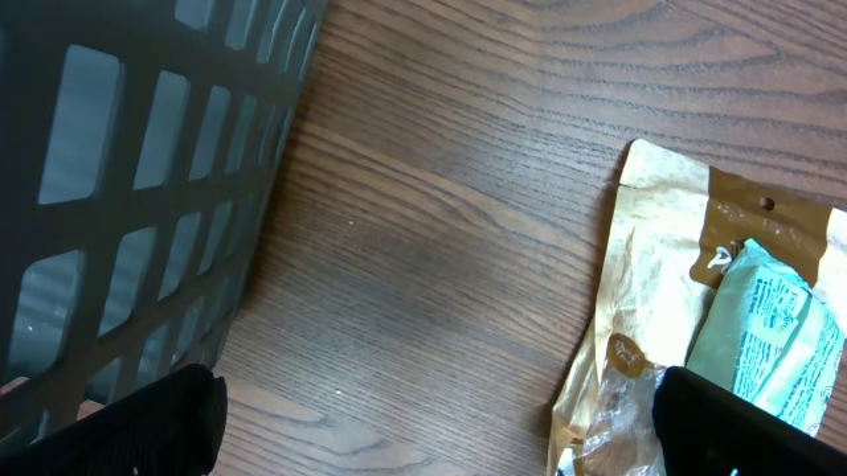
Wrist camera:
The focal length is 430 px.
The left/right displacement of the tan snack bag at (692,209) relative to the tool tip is 5.3 inches right.
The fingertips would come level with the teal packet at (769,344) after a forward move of 3.2 inches.
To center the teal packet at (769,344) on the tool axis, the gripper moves 6.2 inches right and 2.2 inches down.
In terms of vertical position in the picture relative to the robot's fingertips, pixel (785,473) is further down.
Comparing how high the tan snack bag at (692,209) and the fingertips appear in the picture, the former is higher.
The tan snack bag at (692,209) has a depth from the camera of 8.5 inches.
